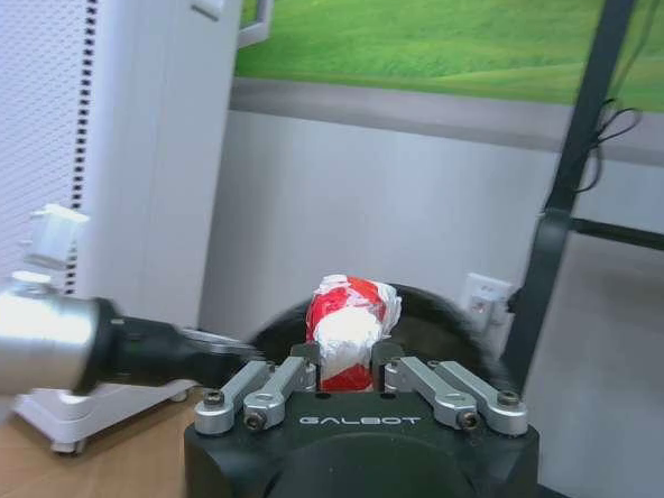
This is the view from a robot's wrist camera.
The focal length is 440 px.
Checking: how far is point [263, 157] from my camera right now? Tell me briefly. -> Looks like 1115 mm.
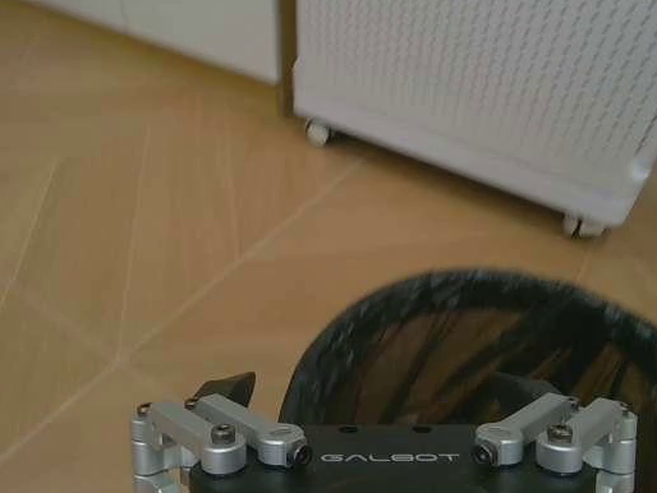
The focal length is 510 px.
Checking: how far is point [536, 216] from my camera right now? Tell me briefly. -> Looks like 778 mm.
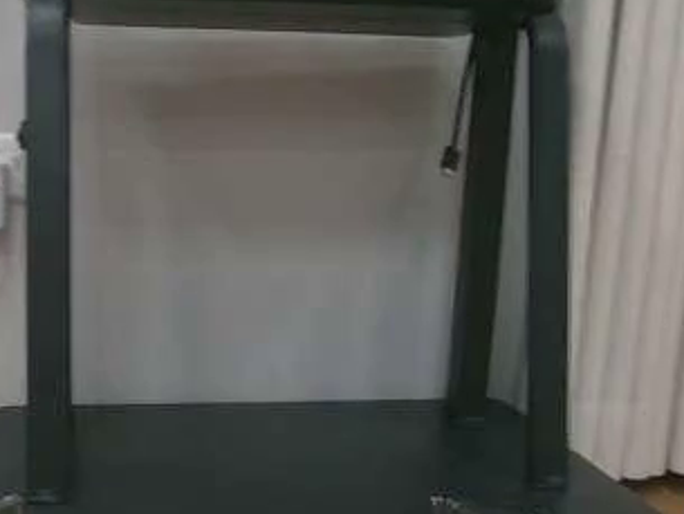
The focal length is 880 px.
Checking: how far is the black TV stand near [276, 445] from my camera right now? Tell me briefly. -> Looks like 1024 mm.
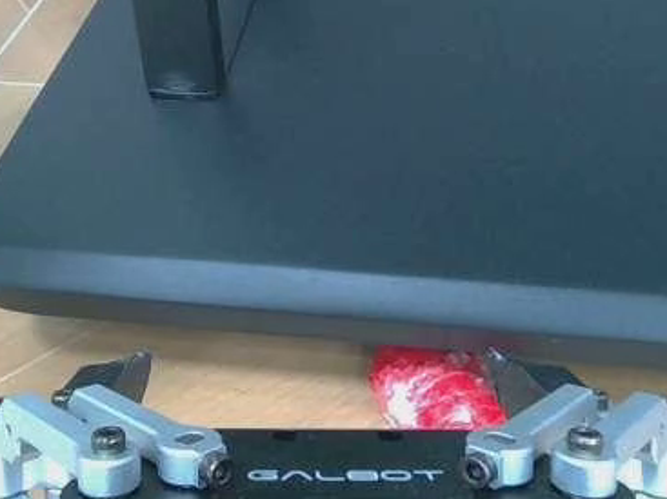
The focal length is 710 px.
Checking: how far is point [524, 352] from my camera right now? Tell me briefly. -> Looks like 295 mm.
